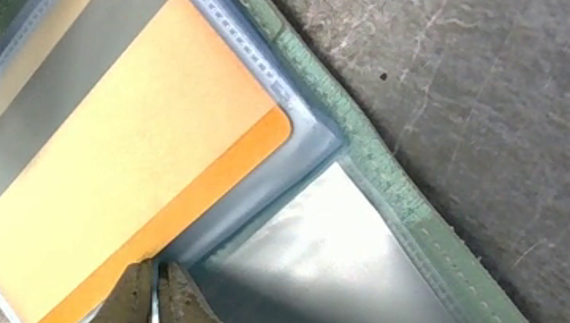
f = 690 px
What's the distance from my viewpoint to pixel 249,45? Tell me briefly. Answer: The picture puts pixel 249,45 at a depth of 5.2 inches.
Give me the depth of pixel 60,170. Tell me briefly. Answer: The picture puts pixel 60,170 at a depth of 5.8 inches.
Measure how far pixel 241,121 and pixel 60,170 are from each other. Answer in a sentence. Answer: A string stretched from pixel 241,121 to pixel 60,170 would measure 1.8 inches.
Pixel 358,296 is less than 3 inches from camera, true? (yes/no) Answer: No
